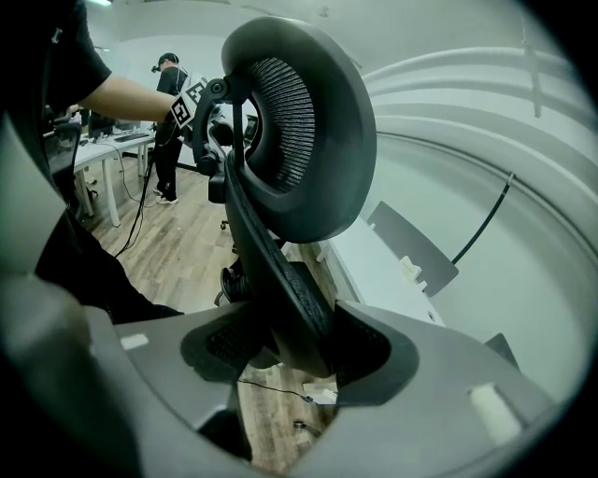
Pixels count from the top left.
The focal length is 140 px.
Find out if point (377, 139) is farther than 700 mm from the camera
Yes

camera to point (208, 263) distance pls
Use millimeters. A rough figure will do.
Roughly 1075 mm.

How much farther than point (402, 217) is point (381, 143) from the camera? Use millimeters. A rough figure will do.
By about 569 mm.

please estimate depth for point (405, 203)
Use millimeters. A rough figure will do.
Roughly 1131 mm from the viewpoint.

how far is it point (402, 217) to point (405, 203)
Use millimeters. A rough figure will do.
Somewhere around 390 mm.

Which is farther out, point (182, 175) or point (182, 240)?
Point (182, 175) is the farther one.

